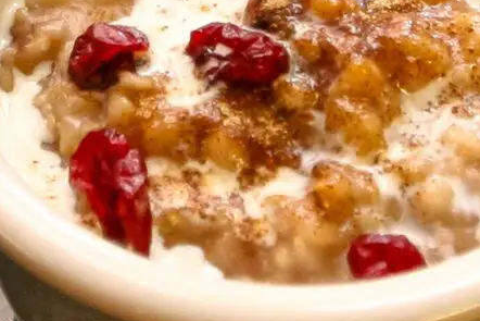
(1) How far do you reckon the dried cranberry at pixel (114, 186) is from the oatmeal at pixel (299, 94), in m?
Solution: About 0.032 m, straight-line.
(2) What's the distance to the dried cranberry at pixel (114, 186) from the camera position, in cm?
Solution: I'd say 25.7 cm.
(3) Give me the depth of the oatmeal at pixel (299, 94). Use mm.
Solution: It's roughly 275 mm from the lens.
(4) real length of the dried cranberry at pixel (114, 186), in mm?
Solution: 18 mm, roughly.
